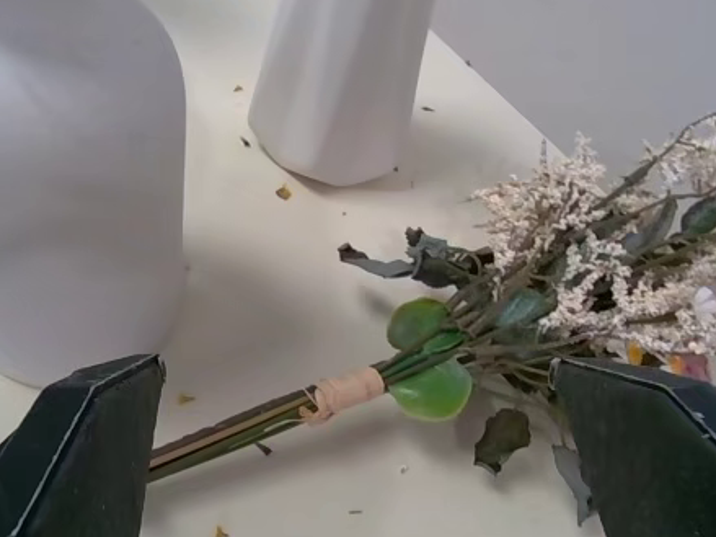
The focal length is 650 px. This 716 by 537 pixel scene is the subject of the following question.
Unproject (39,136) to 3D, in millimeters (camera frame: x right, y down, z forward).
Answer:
(-71, -30, 141)

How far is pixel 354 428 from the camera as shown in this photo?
226 millimetres

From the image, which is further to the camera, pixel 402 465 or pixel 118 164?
pixel 402 465

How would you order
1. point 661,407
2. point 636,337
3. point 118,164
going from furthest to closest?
point 636,337 → point 118,164 → point 661,407

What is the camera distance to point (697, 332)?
0.702ft

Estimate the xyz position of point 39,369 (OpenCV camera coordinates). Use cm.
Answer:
(-10.1, 3.2, 19.5)

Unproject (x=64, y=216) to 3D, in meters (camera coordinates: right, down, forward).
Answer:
(-0.073, -0.013, 0.156)

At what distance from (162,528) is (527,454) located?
0.133 metres

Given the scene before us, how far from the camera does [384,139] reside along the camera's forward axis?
307 millimetres

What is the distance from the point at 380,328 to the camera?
0.860 ft

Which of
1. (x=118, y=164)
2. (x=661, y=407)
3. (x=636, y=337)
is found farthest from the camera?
(x=636, y=337)

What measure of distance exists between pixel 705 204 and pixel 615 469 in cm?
18.8

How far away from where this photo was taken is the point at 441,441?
23.3cm

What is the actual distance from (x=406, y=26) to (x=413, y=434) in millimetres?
163

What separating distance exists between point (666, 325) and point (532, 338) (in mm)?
43

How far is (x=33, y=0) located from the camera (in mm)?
131

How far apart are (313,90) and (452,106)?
13.5 centimetres

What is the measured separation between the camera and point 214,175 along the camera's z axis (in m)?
0.293

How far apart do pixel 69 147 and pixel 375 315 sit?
0.150 m

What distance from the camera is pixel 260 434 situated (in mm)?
200

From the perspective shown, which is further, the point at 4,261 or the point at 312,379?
the point at 312,379

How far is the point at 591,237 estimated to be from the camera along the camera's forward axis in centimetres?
22.7

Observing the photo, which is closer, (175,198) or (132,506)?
(132,506)
